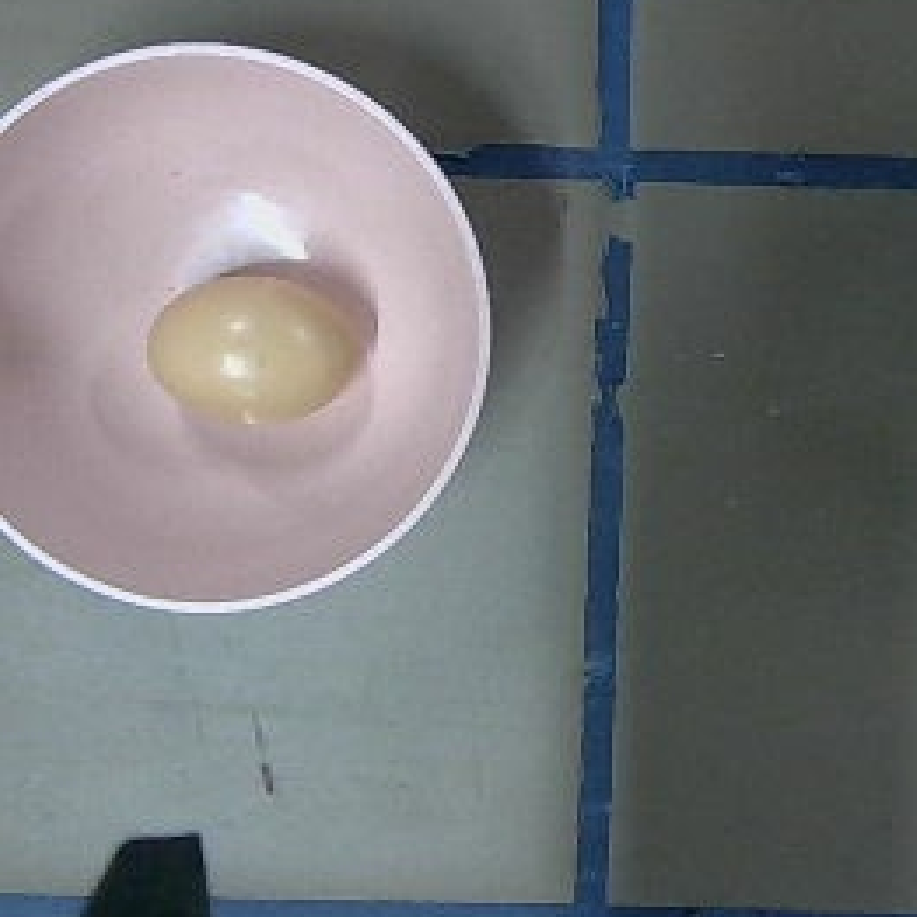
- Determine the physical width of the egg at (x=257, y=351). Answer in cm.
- approx. 4.1 cm
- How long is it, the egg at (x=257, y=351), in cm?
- approx. 5.9 cm
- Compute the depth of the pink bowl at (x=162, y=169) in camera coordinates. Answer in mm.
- approx. 470 mm
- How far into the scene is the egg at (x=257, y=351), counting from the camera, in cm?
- approx. 44.8 cm
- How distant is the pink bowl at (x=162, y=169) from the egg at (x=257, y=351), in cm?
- approx. 6.5 cm
